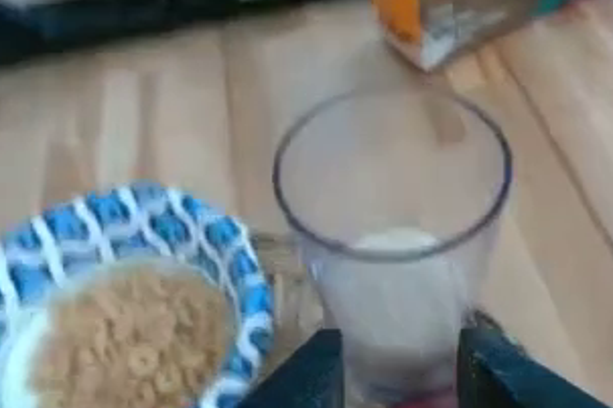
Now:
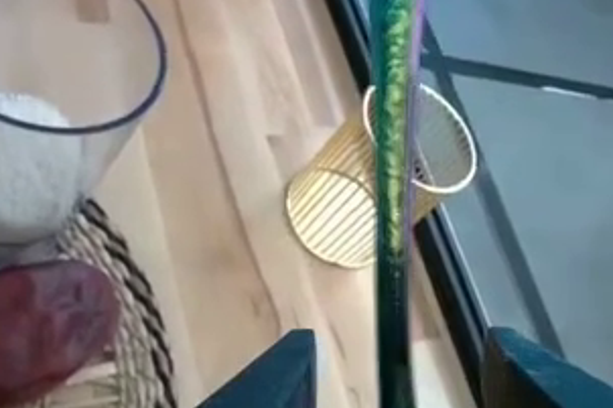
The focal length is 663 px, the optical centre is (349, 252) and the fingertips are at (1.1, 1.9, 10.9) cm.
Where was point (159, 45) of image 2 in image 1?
[502, 147]
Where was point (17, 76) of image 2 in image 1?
[394, 213]
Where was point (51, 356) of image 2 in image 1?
out of view
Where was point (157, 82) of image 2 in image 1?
[505, 180]
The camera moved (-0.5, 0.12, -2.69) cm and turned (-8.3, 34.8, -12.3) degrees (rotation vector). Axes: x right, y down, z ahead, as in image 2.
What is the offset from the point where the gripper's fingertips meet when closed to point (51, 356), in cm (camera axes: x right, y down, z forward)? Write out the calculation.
In image 1: out of view, so can't triangulate
Depth ≈ 27.2 cm
Right of the camera = (x − centre x) × depth ÷ focal length = (51 − 349) × 27.2 ÷ 663 = -12.2 cm
Down from the camera = (y − centre y) × depth ÷ focal length = (356 − 252) × 27.2 ÷ 663 = 4.3 cm
Offset = (right, down, depth) − fingertips = (-12.2, 4.3, 27.2) − (1.1, 1.9, 10.9) = (-13.3, 2.4, 16.3) cm
Would the fingertips close on that exact spot? no
